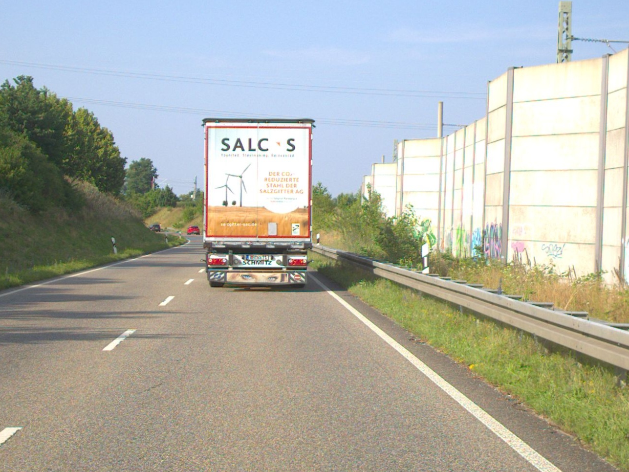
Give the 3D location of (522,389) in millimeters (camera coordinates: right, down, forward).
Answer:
(1928, 1405, 15540)

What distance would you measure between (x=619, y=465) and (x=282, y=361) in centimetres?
918

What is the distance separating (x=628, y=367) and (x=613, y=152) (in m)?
32.7

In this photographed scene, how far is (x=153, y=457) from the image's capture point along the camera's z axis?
1131 cm

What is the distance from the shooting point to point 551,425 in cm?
1337

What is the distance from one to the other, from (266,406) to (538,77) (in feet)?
116

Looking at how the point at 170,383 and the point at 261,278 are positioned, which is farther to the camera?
the point at 261,278

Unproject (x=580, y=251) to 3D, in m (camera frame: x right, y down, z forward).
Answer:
(7.40, 0.42, 46.66)

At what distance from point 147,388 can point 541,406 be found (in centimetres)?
412

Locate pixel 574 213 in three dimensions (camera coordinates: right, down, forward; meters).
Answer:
(7.29, -0.62, 47.02)

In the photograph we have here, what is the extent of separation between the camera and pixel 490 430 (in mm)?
13006

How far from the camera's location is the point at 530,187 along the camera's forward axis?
162ft

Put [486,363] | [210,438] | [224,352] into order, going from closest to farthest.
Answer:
[210,438]
[486,363]
[224,352]

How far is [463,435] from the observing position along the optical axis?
12729 mm

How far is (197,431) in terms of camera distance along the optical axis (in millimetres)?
12865

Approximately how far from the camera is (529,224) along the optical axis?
1943 inches

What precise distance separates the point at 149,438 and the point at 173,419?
1224 millimetres

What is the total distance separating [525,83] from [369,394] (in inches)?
1362

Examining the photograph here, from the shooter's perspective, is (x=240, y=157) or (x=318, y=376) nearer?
(x=318, y=376)

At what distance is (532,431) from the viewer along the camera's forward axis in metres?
13.1

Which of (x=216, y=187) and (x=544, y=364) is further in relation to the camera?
(x=216, y=187)

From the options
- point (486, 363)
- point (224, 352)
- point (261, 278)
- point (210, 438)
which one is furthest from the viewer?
point (261, 278)

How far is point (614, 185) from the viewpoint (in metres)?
45.2
